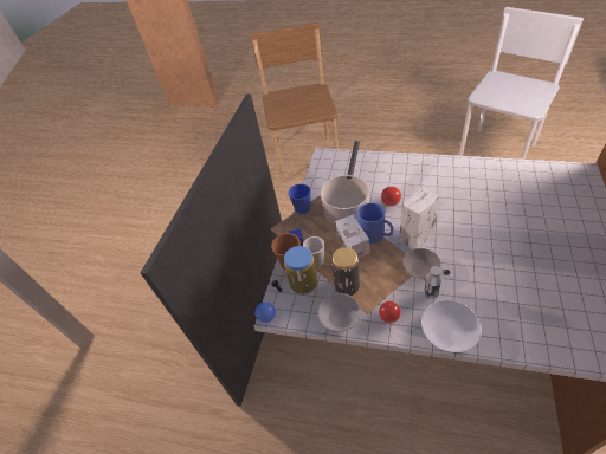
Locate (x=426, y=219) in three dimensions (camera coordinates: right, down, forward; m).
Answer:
(0.384, -0.024, 1.248)

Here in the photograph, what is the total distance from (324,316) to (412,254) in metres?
0.347

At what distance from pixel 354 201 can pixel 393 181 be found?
7.32 inches

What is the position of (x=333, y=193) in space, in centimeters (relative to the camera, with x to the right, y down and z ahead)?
(11.3, -12.5, 151.5)

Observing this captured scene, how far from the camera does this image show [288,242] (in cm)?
133.9

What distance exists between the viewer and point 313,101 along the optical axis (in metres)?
2.619

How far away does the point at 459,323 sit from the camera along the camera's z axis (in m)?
1.134

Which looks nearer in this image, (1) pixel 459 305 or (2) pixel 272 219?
(1) pixel 459 305

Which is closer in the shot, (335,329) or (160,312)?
(335,329)

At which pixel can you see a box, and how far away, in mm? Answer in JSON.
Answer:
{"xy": [353, 235], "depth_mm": 1306}

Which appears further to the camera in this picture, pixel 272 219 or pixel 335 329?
pixel 272 219

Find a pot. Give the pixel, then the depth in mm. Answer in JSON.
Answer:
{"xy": [345, 193], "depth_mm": 1530}

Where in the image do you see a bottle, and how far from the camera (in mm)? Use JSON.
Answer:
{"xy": [433, 283], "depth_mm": 1142}

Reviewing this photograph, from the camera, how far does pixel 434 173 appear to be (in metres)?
1.560

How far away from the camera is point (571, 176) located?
1458mm

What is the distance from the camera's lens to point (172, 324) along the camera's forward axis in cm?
218.8

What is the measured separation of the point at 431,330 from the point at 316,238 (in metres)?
0.442

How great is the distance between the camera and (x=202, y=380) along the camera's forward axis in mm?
1962

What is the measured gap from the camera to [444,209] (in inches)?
56.26

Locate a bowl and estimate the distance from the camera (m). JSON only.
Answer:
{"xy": [339, 312], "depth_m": 1.208}

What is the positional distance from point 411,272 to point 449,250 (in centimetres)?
16.3
